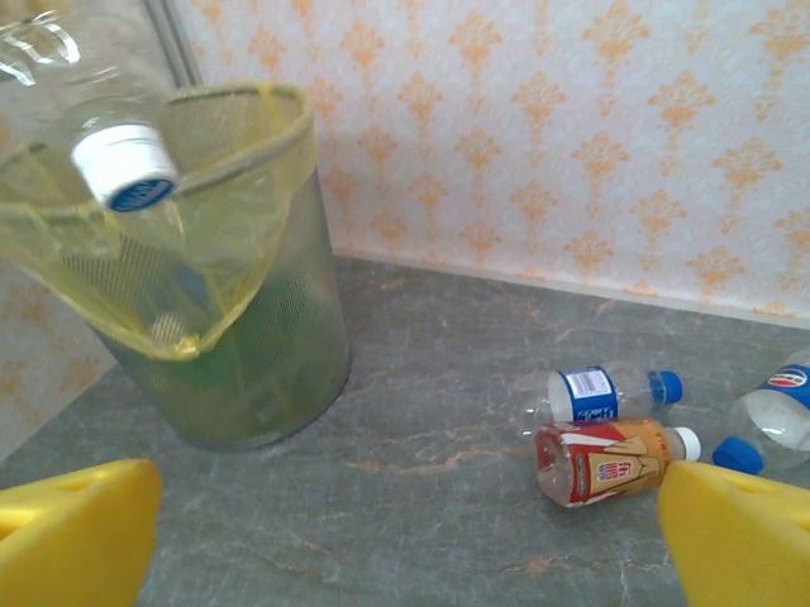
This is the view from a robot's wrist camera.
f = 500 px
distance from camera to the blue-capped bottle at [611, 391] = 42.7 centimeters
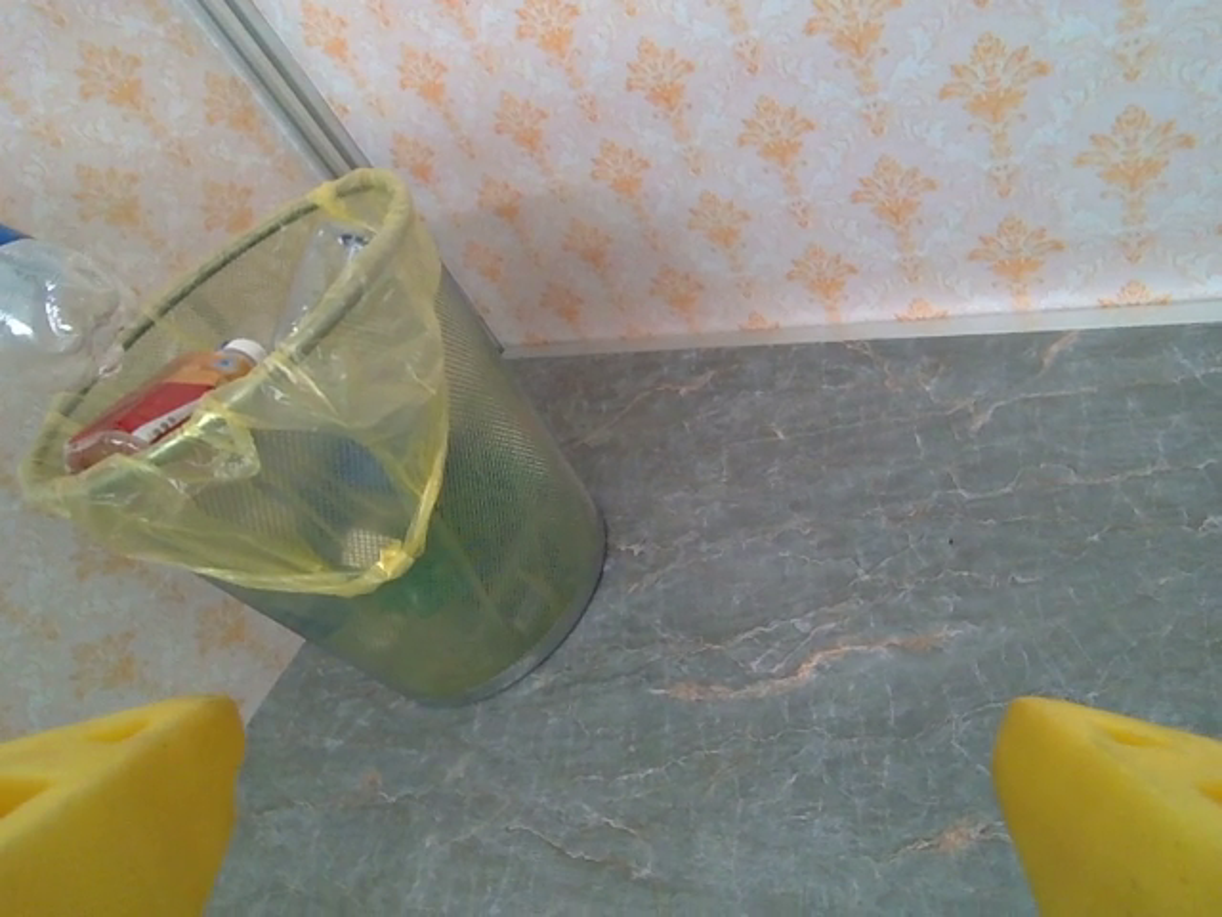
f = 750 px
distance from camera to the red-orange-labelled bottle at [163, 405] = 38.0 centimeters
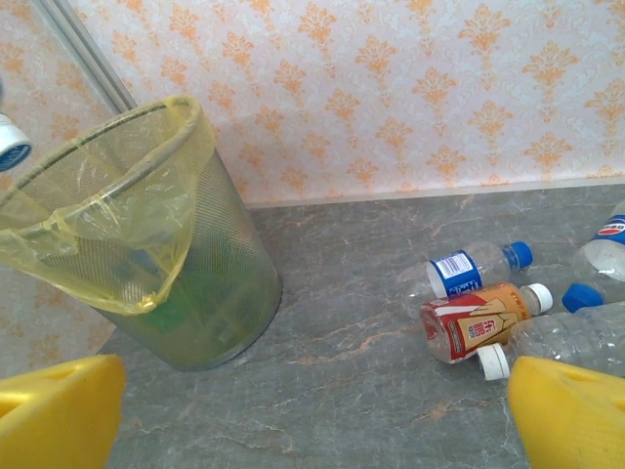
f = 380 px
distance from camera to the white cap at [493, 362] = 34.3 centimeters
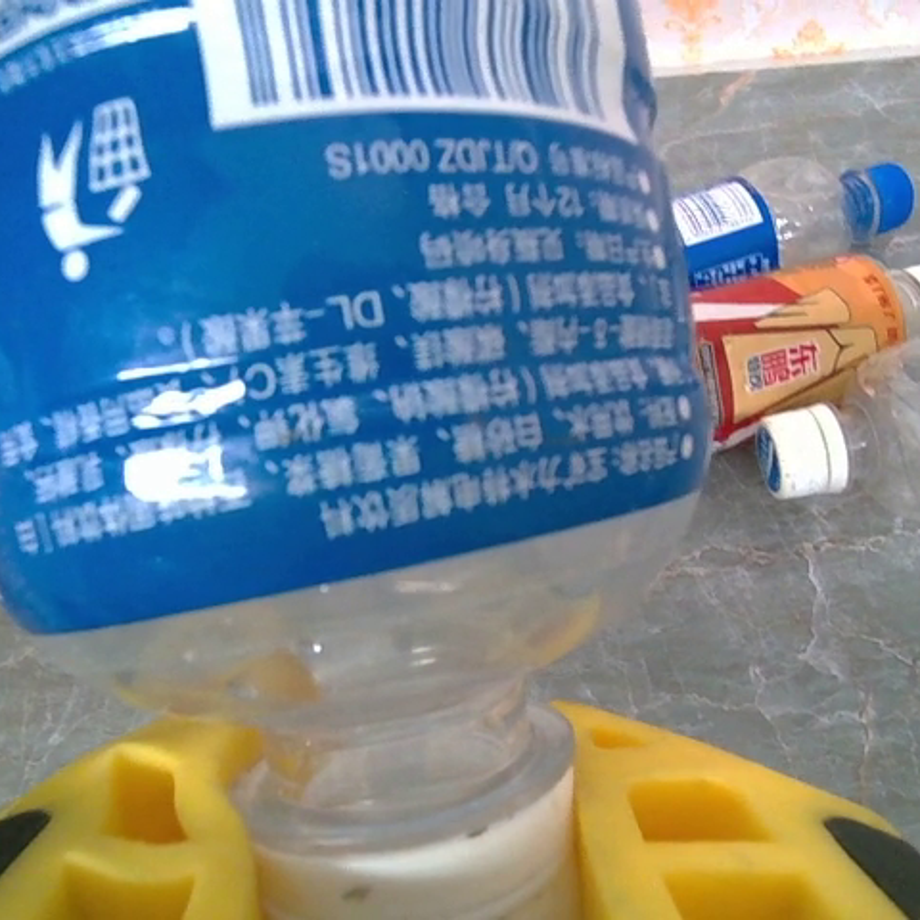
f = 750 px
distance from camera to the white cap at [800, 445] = 24.9 centimeters
